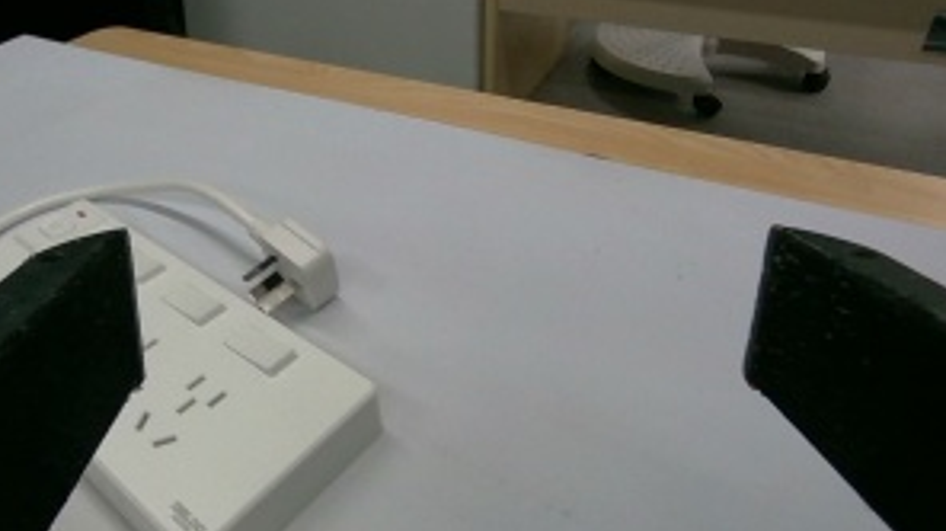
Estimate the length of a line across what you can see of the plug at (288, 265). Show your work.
True size ≈ 3.6 cm
Edge pixels: (256, 268), (333, 263)
Size in the image = √((333 − 256)² + (268 − 263)²) = 77 px
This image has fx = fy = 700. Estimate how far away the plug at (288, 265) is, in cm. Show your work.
Distance = focal length × true size / size in the image = 700 × 3.6 / 77 = 32.7 cm
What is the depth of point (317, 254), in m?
0.306
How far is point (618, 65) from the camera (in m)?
1.848
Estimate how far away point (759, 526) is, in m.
0.226
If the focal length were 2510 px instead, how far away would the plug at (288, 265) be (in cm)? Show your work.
Distance = focal length × true size / size in the image = 2510 × 3.6 / 77 = 117.4 cm
